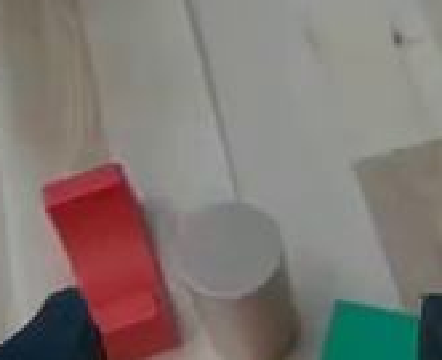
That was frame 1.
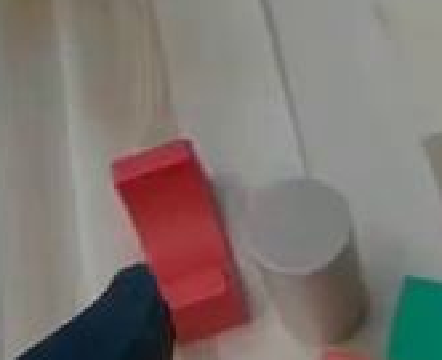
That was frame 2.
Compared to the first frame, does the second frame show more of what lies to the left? Yes.
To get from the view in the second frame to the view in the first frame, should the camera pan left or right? Right.
